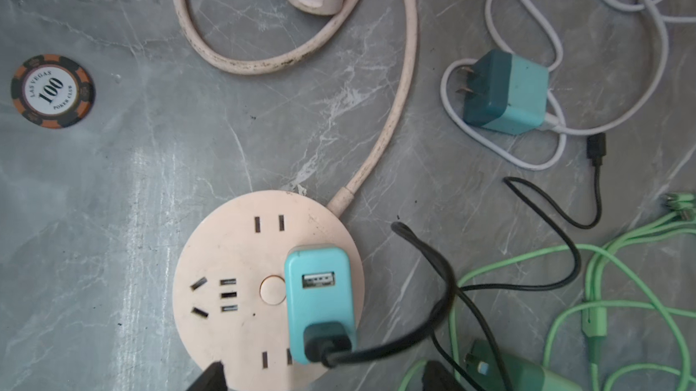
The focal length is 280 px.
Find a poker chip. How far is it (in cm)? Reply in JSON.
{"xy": [51, 83], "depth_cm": 16.0}
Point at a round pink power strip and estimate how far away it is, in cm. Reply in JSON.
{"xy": [230, 304], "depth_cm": 14.4}
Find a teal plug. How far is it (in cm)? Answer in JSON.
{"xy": [508, 81], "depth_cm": 18.1}
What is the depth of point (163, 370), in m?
0.164
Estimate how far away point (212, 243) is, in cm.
14.4
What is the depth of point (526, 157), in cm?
21.2
